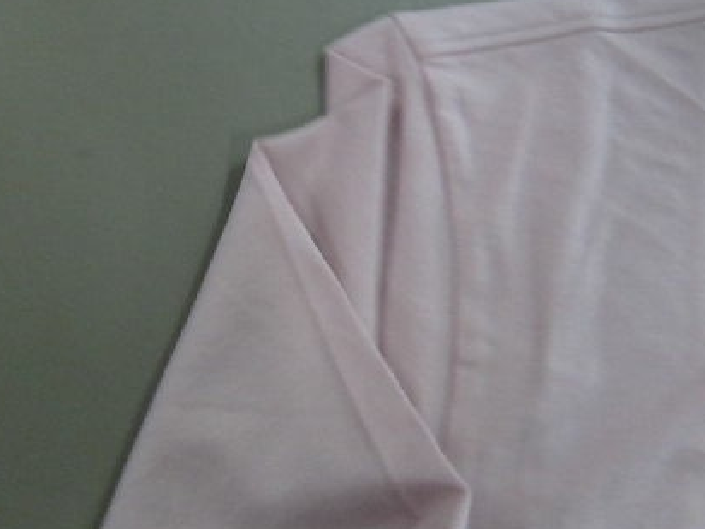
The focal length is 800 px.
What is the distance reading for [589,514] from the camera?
215 mm

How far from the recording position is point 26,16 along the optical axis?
0.203 meters

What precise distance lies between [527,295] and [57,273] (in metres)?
0.124

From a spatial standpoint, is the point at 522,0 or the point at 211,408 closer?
the point at 211,408

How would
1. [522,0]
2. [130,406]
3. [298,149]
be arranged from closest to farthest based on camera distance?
[130,406] → [298,149] → [522,0]

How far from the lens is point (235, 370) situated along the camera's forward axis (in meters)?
0.199

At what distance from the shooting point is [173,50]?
0.212m

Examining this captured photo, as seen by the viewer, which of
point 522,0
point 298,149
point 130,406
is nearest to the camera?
point 130,406

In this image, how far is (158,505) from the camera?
0.188 m

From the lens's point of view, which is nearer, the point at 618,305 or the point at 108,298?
the point at 108,298

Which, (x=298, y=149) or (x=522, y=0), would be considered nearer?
(x=298, y=149)

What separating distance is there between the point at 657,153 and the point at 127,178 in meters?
0.161

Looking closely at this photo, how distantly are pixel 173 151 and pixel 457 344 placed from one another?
9.1 cm

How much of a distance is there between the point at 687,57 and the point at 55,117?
0.199 m

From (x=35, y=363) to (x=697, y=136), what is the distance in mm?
207

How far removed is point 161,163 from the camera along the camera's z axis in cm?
20.5

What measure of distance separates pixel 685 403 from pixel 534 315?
53 mm

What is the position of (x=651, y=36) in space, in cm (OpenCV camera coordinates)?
(10.0, -7.6, 25.8)

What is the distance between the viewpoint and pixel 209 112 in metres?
0.211

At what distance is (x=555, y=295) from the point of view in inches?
8.93

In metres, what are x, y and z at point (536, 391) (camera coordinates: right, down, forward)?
(0.050, 0.035, 0.218)

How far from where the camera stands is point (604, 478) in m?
0.219

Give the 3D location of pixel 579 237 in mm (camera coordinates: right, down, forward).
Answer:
(67, -8, 234)
